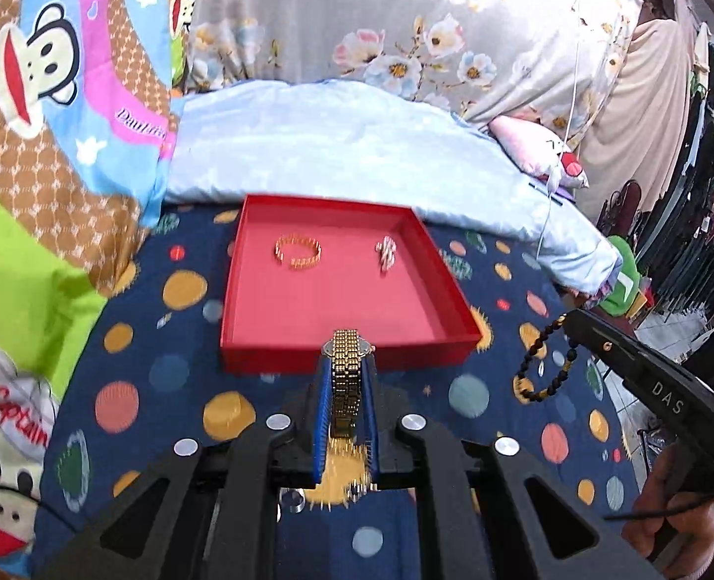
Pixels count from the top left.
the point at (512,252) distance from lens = 53.0 cm.
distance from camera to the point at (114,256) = 28.5 cm.
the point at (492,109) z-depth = 101.9 cm.
